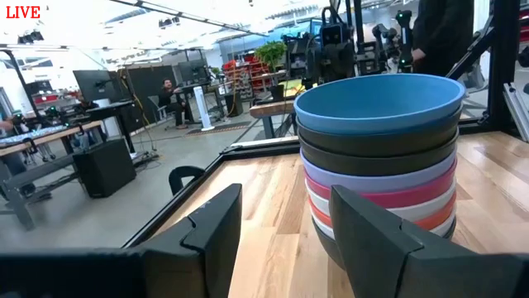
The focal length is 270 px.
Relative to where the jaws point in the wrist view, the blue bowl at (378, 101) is 0.3 cm up.
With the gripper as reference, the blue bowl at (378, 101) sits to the right.
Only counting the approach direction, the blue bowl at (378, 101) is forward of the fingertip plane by 22.1 cm.
